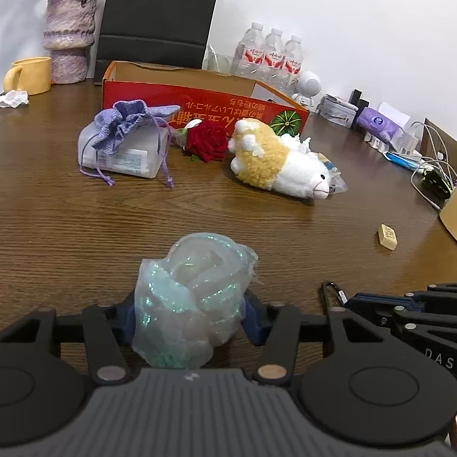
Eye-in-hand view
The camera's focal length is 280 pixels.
Q: If a push sent the red rose at column 207, row 139 sliding toward the plush animal at column 282, row 164, which direction would it head from the camera's viewpoint, left or right?
A: right
Q: If a fog effect that thickens with distance were added to this image, which of the plush animal at column 282, row 164 or the lilac pouch at column 370, row 119 would stay more clearly visible?
A: the plush animal
Q: To stop the red rose at column 207, row 139 from being pushed sideways into the lilac pouch at column 370, row 119, which side of the red rose at column 207, row 139 should a stopper go on, right or left, as the camera sees it?
A: right
Q: After a horizontal flip of the picture, would the lilac pouch at column 370, row 119 sit further to the right or left than the plush animal at column 282, row 164?
A: left
